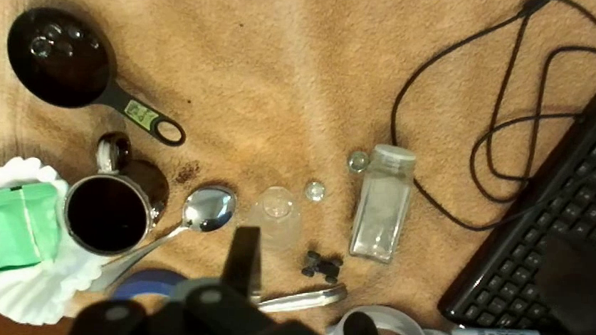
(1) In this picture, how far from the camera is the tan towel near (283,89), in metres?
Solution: 0.492
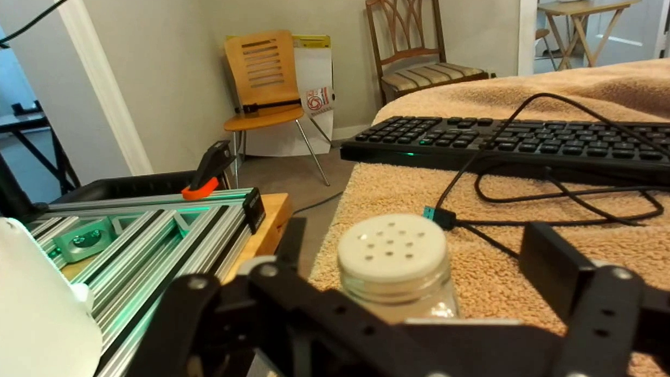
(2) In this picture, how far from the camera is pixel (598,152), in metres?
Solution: 0.349
